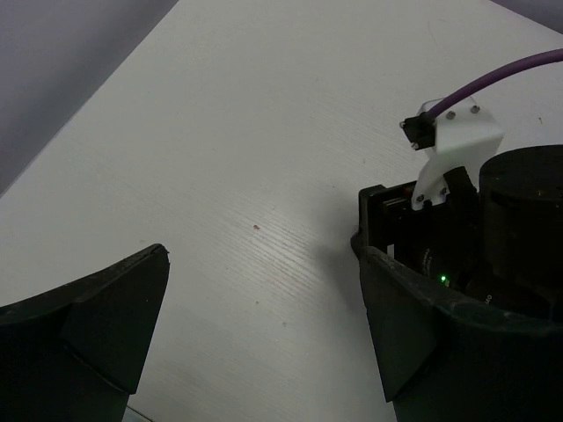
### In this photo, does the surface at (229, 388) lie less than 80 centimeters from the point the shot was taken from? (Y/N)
Y

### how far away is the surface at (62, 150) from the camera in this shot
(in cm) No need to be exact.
Approximately 39 centimeters.

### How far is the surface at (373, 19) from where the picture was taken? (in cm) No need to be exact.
Around 49 centimeters.

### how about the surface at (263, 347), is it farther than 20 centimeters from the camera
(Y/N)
Y

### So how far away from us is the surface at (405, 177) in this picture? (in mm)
Looks like 412 millimeters.

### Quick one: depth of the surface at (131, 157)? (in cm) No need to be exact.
Around 39 centimeters.

